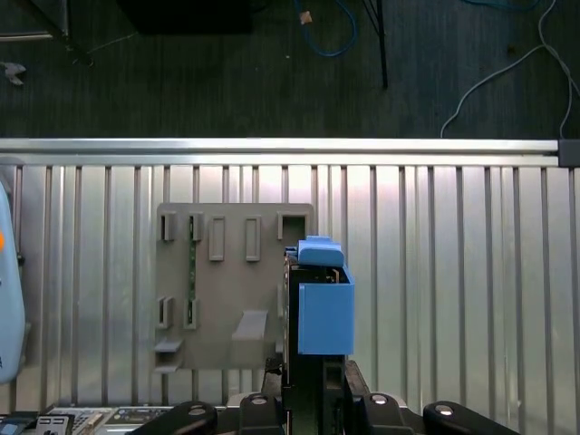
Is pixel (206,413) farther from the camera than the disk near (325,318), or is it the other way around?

disk near (325,318)

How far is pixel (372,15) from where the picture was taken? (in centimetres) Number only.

131.4

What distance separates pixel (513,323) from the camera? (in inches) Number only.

19.2

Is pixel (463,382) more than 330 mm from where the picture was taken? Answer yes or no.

Yes

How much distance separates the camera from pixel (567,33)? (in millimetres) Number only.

1369

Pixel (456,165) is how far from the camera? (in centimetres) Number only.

49.1

